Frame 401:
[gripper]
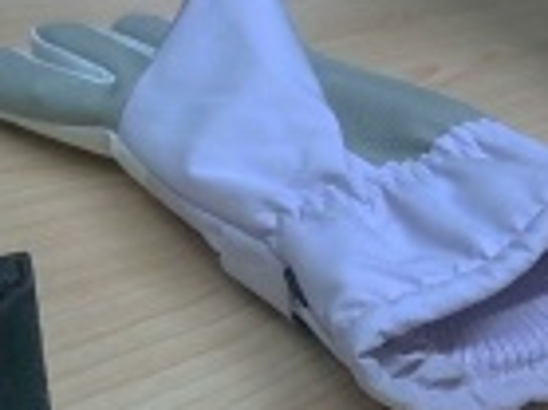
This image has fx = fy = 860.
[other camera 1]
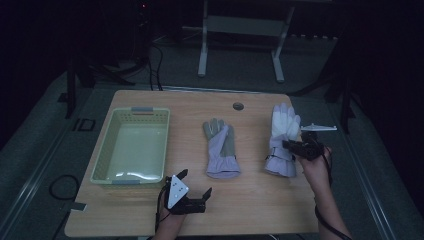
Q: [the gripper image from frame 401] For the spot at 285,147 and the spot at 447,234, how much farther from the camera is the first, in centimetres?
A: 2.9 cm
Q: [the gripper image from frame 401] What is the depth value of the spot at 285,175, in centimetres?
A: 21.4 cm
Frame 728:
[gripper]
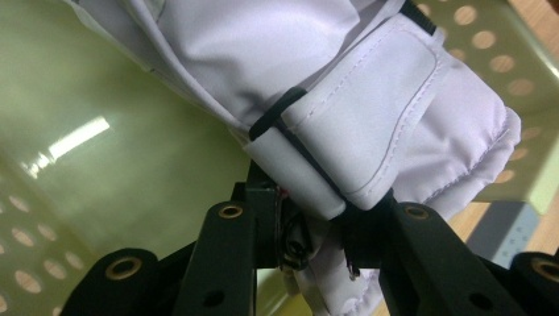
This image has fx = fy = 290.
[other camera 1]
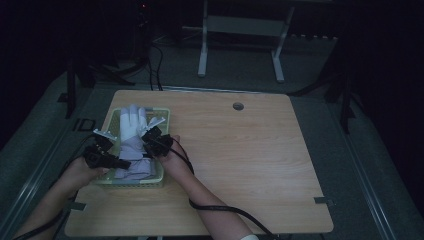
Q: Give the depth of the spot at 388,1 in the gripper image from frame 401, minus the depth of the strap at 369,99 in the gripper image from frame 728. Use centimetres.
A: 38.0 cm
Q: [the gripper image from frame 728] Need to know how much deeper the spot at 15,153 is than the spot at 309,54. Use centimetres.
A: 4.6 cm
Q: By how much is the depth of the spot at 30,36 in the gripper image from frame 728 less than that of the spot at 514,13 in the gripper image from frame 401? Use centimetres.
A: 30.6 cm
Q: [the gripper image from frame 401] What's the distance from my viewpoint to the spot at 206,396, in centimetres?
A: 19.3 cm
